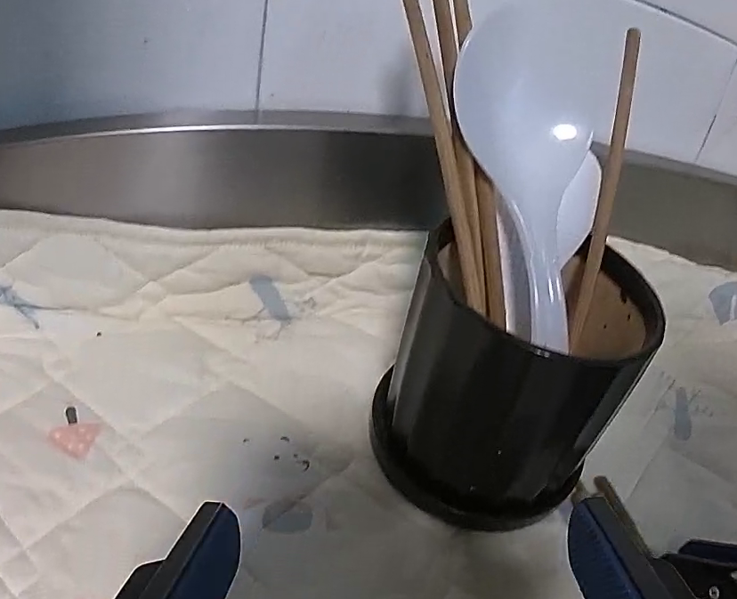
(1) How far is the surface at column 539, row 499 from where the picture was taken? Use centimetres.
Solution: 23.3 cm
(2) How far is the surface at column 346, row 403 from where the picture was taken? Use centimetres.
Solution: 28.3 cm
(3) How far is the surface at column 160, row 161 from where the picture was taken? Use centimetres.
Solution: 27.4 cm
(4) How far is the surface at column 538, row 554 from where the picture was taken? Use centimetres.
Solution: 22.7 cm
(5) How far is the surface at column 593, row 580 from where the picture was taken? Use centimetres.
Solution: 8.7 cm
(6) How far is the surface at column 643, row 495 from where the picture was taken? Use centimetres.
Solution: 26.0 cm
